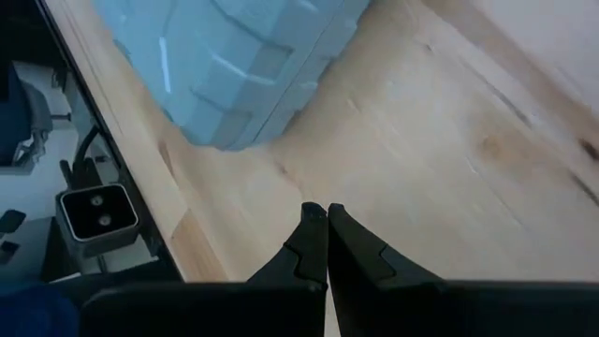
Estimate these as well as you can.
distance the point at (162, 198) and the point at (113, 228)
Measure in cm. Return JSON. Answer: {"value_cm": 4.0}
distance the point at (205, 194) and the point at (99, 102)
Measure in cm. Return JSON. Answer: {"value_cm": 17.0}
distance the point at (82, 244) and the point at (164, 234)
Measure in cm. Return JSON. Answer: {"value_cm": 5.2}
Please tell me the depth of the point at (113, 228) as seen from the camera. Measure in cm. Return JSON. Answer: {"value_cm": 22.2}
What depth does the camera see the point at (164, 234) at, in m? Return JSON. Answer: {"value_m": 0.236}
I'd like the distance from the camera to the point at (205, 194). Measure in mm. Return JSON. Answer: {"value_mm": 194}
